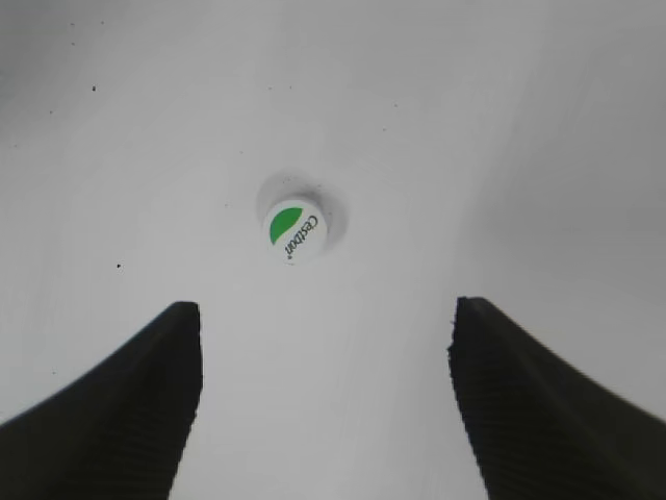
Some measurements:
1. narrower than 4 cm, the white cap seen at (295,224)?
yes
